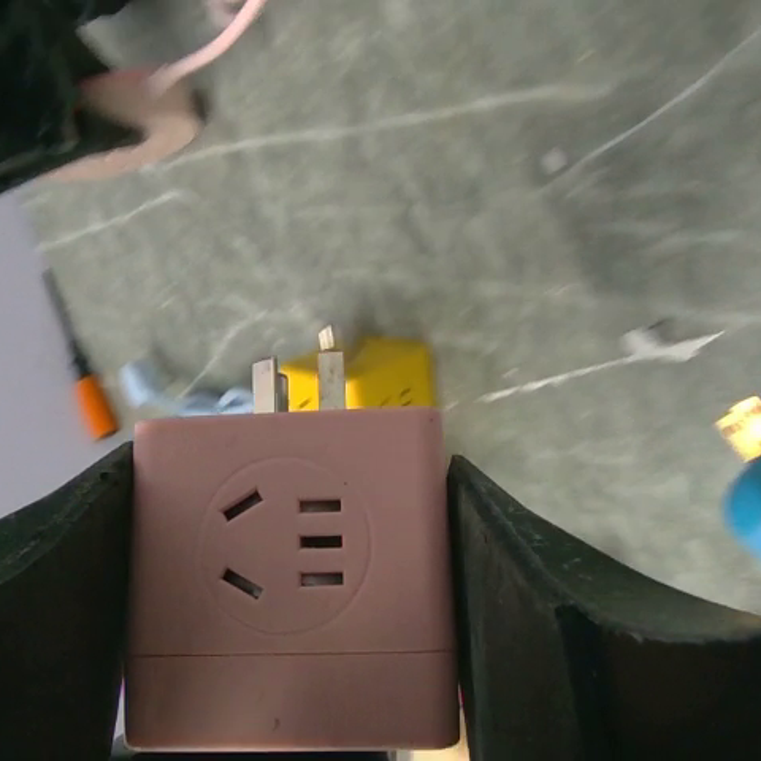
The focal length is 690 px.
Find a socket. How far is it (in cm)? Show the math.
Location: (290, 650)
Edges: (131, 586), (450, 577)
Span in pixels = sqrt((450 - 131)^2 + (586 - 577)^2) = 319 px
True span: about 5.6 cm
Distance from the camera = focal length * true span / span in pixels = 690 * 5.6 / 319 = 12.1 cm
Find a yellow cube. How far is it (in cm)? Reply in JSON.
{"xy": [389, 365], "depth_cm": 33.5}
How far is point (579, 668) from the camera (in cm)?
6.7
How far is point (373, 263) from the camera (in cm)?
36.1
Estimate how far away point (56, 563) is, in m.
0.090
